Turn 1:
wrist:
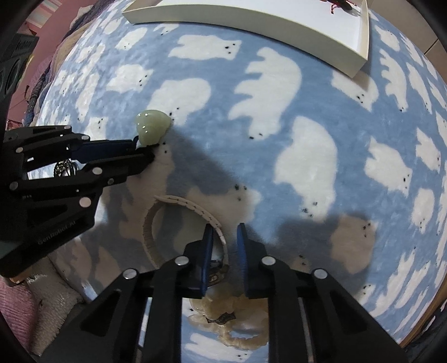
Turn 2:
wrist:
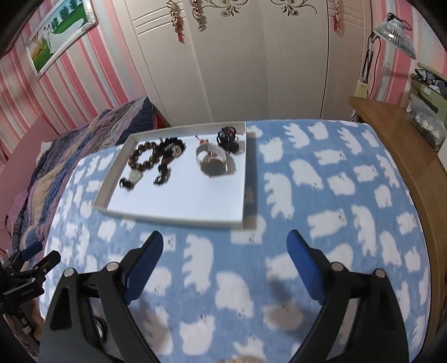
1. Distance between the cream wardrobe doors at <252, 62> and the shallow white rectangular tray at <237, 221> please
Around 98.4 centimeters, point to point.
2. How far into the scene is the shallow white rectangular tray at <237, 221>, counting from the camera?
24.6 centimeters or so.
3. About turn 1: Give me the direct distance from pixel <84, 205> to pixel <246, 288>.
My estimate is 8.9 centimeters.
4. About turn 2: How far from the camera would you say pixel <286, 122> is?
It's about 41.0 centimeters away.
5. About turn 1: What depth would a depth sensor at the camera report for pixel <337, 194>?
Roughly 11.7 centimeters.
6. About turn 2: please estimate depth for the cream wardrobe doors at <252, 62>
I'd say 83.0 centimeters.
